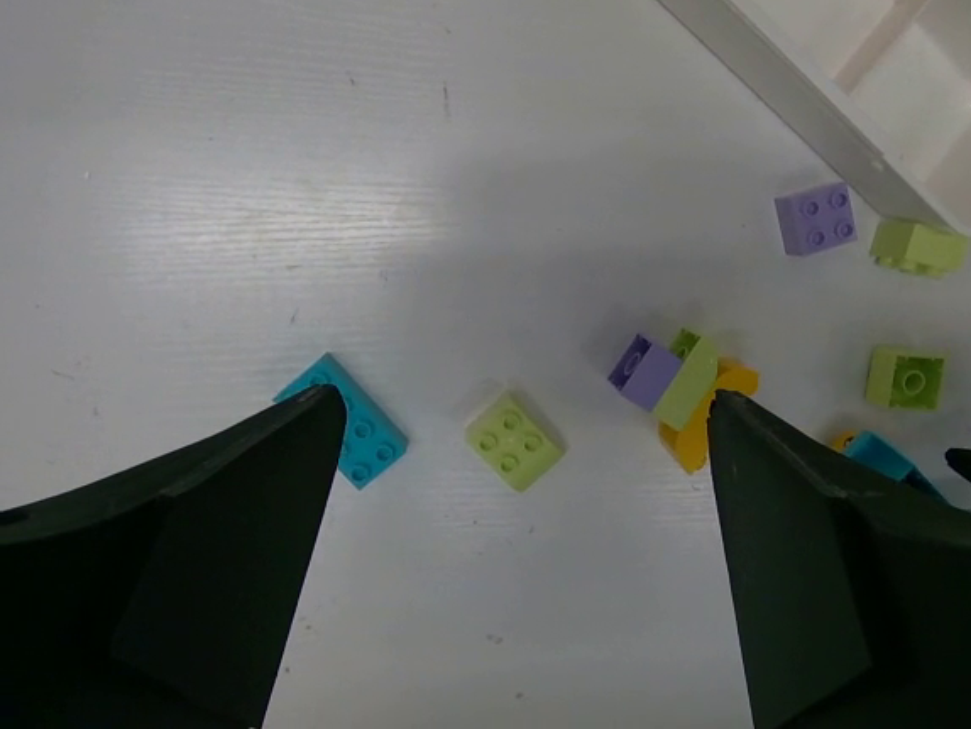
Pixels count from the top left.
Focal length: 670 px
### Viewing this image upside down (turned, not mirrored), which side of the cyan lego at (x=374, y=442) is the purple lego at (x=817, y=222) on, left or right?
left

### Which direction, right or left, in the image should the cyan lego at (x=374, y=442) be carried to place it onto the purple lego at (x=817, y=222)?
right

